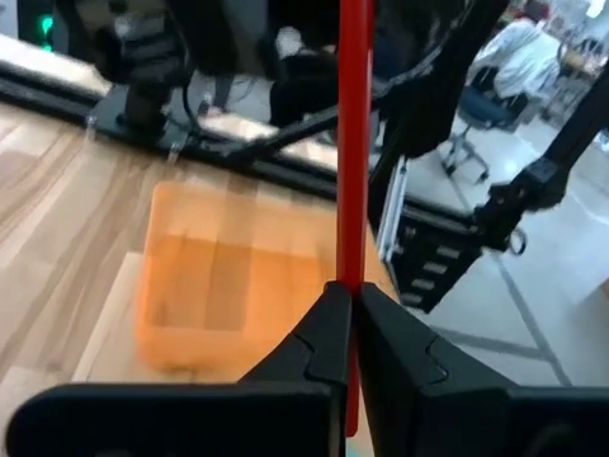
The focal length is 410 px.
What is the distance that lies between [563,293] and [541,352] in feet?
2.325

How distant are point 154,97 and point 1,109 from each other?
18.7cm

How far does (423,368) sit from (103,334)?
361mm

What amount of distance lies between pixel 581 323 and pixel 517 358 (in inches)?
29.76

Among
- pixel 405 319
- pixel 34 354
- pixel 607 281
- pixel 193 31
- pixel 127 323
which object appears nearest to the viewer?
pixel 405 319

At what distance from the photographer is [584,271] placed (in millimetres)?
2806

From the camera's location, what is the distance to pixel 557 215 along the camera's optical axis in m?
3.444

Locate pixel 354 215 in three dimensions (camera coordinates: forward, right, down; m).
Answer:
(0.098, 0.012, -0.003)

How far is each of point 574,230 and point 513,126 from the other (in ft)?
3.290

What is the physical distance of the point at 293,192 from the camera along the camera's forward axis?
0.636 m

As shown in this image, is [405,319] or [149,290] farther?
[149,290]

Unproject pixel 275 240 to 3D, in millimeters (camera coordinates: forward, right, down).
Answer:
(523, -35, 15)

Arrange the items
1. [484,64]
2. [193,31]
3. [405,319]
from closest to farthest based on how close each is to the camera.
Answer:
[405,319] < [193,31] < [484,64]

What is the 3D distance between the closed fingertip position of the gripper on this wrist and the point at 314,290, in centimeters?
39.1

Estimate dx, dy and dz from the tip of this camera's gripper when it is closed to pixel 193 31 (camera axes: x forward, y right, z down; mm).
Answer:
(32, -52, -87)

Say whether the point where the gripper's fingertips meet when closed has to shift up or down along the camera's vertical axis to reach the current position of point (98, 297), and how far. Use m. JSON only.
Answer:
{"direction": "down", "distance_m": 0.044}

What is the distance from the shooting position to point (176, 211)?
462mm

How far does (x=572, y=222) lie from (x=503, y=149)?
3.407 feet

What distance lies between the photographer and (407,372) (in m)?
0.063

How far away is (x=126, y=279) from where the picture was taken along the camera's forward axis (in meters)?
0.411

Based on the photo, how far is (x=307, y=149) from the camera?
2.425 feet

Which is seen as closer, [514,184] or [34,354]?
[34,354]

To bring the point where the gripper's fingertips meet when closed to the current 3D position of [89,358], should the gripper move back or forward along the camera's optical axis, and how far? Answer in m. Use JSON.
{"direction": "forward", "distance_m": 0.232}

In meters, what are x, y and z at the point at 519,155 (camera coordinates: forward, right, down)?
(4.126, 2.216, -0.750)

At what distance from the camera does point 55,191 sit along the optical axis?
0.463m

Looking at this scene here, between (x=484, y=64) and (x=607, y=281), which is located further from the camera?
(x=484, y=64)

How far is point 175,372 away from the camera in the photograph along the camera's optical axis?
14.12 inches
